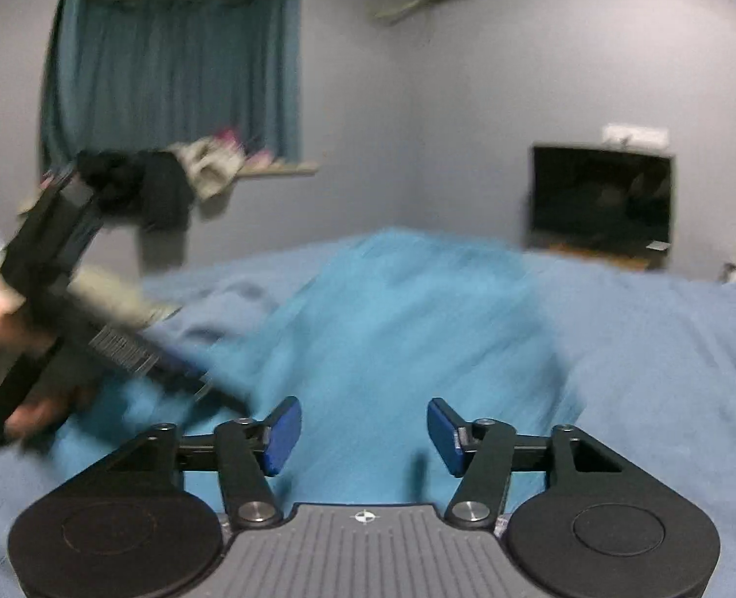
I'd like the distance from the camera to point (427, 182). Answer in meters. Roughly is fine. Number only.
2.5
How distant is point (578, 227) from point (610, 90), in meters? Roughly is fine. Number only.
0.8
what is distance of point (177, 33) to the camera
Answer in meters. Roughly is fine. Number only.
1.8
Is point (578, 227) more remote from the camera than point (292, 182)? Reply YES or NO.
NO.
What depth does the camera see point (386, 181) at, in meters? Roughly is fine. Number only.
2.6
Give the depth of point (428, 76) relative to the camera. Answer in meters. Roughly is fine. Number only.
2.3
